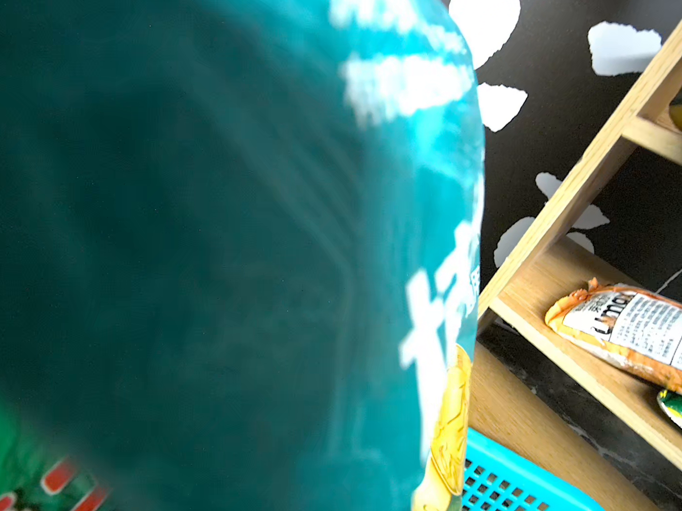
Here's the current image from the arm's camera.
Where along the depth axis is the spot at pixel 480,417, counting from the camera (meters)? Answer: I'd estimate 0.373 m.
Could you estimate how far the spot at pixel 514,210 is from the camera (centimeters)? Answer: Depth: 46.4 cm.
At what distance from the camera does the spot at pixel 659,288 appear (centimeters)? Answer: I'd say 46.3 cm.
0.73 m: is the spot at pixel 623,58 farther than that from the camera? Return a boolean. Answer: False
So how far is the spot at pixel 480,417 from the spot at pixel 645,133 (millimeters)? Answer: approx 301 mm
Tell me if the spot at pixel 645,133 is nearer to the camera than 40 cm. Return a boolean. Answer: True
